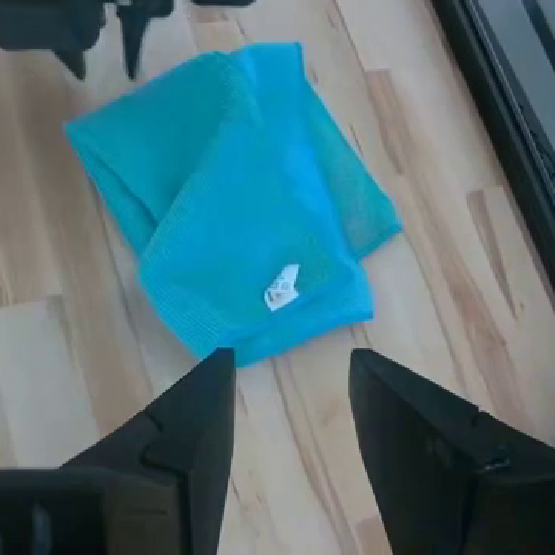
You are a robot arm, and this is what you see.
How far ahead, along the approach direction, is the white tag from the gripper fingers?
approximately 8.0in
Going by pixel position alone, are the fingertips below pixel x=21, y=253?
yes
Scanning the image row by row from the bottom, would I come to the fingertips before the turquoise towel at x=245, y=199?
yes
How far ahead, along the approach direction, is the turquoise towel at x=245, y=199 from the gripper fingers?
approximately 9.2in
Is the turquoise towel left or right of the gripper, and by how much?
left: 0.4in
